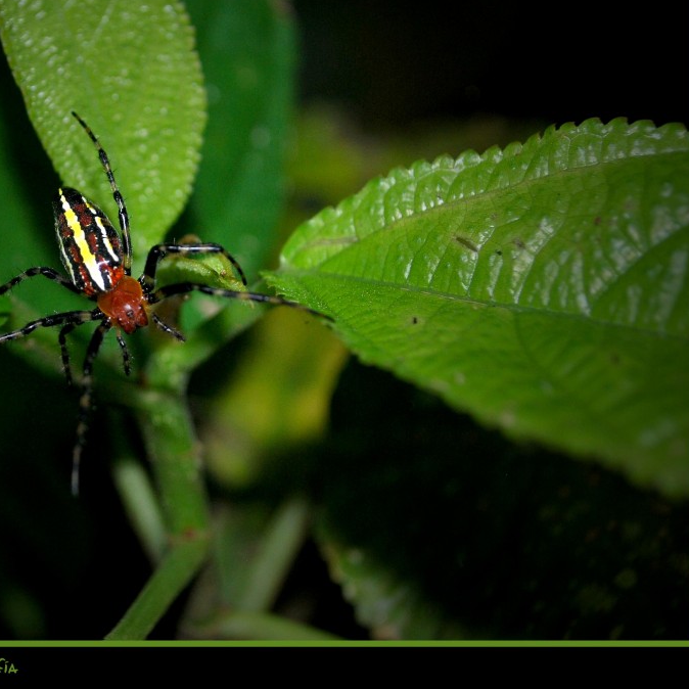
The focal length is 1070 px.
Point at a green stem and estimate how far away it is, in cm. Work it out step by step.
Location: (174, 498)
Edges: (145, 637), (176, 369)
Span in pixels = √((176 − 145)² + (637 − 369)²) = 270 px
Actual span ≈ 2.6 cm
Distance = focal length × actual span ÷ span in pixels = 1070 × 2.6 ÷ 270 = 10.3 cm
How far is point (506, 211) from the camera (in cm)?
8.7
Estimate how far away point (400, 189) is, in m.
0.092
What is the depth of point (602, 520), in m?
0.104
